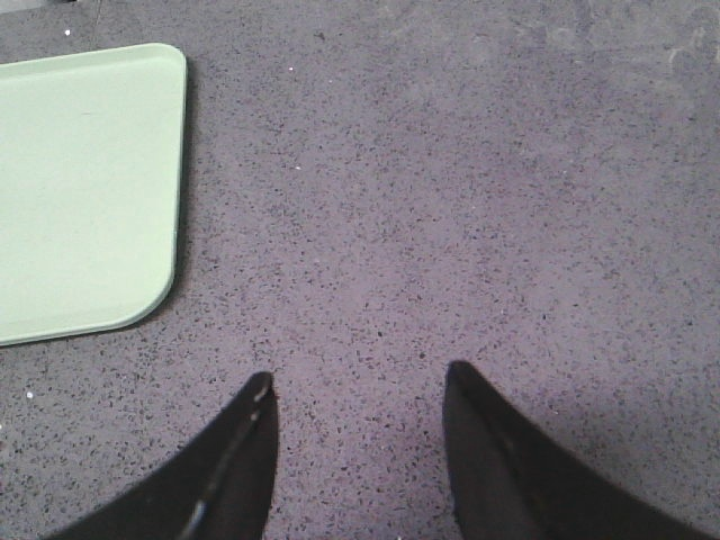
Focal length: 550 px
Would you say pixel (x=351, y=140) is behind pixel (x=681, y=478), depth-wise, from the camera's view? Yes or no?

yes

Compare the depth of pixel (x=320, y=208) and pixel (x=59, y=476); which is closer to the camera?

pixel (x=59, y=476)

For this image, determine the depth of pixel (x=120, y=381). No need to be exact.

about 12 inches

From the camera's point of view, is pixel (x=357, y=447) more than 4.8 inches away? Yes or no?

yes

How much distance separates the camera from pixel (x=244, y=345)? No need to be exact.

about 13 inches

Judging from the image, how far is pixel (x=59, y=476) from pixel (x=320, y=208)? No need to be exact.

about 8 inches

